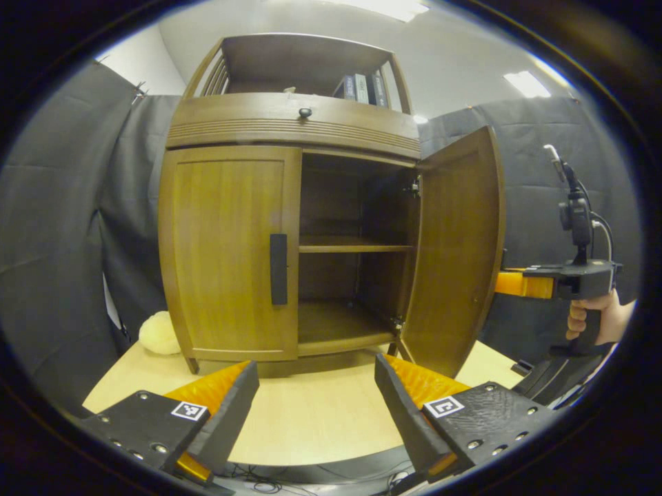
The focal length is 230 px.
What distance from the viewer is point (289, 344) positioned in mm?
468

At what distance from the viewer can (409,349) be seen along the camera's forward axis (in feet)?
1.58

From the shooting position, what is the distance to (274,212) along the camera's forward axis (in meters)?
0.41

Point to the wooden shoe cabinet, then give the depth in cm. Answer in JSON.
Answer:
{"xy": [293, 125], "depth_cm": 38.9}

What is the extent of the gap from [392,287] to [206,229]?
1.717 ft

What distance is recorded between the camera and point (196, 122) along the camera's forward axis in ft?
1.07

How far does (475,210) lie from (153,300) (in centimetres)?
118.1

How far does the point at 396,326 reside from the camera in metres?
0.57

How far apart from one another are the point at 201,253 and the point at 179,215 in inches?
3.80

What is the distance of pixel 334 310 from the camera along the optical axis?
30.86 inches

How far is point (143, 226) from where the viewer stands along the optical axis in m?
0.69

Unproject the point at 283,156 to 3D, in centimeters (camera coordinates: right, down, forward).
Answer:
(-9.2, -20.9, 39.8)

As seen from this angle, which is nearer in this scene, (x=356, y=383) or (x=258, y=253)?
(x=258, y=253)

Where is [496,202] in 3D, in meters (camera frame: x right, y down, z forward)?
(0.236, -0.073, 0.241)

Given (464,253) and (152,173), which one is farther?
(152,173)

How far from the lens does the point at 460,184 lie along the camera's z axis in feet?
1.05

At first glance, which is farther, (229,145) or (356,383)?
(356,383)

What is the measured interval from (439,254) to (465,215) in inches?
4.48
